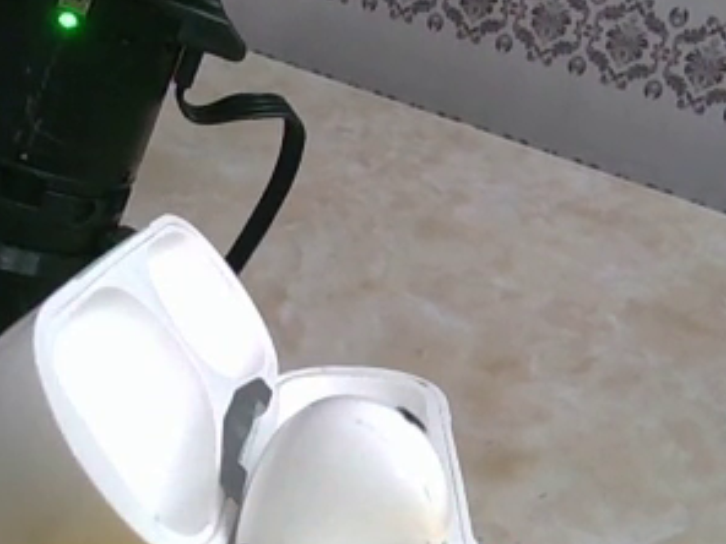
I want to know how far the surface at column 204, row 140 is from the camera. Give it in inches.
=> I'd estimate 24.3 inches.
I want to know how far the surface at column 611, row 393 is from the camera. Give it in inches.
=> I'd estimate 18.3 inches.
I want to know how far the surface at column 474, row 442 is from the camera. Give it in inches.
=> I'd estimate 16.4 inches.
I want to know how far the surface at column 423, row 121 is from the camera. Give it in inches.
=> I'd estimate 27.9 inches.
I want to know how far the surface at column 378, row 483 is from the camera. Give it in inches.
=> I'd estimate 2.7 inches.
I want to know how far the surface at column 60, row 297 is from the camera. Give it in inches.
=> I'd estimate 2.7 inches.
